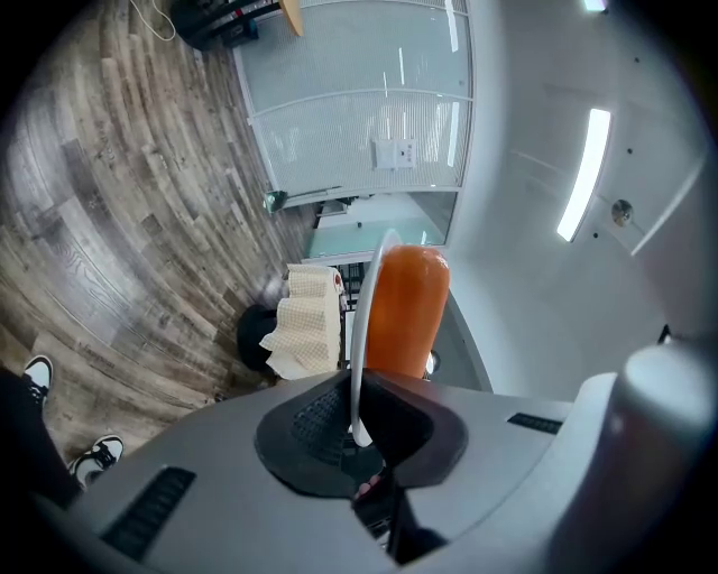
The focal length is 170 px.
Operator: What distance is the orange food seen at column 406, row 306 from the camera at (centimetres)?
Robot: 10.1 cm
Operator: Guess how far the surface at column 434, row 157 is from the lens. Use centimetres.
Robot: 144.9 cm
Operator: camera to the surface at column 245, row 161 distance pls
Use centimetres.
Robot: 111.0 cm
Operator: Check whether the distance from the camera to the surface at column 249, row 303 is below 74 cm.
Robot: no
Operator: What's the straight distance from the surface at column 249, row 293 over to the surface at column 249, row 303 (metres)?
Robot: 0.078 m
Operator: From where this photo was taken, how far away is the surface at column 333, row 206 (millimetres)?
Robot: 3696 mm
